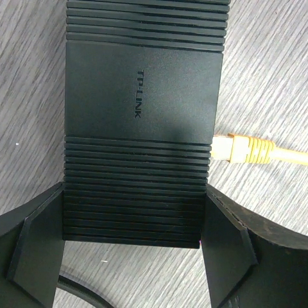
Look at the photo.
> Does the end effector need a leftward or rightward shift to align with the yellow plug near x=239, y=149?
right
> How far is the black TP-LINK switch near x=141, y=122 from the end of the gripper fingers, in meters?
0.045 m
